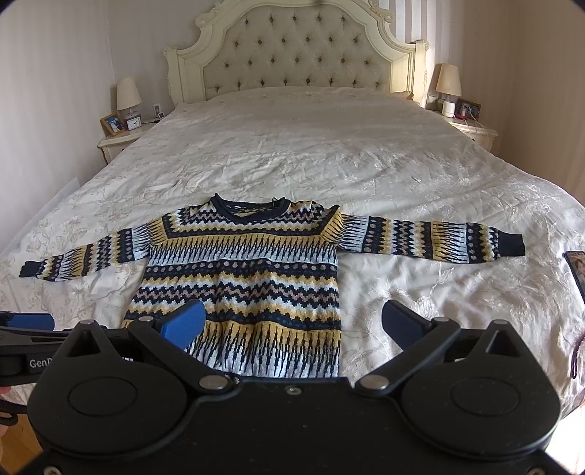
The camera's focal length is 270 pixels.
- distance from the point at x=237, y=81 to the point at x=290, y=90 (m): 0.378
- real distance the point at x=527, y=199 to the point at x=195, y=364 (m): 0.810
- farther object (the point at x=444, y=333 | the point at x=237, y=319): point at x=237, y=319
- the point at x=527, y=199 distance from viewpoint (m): 0.530
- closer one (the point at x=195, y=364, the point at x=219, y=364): point at x=195, y=364
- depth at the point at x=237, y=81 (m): 1.551
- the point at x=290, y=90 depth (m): 1.509
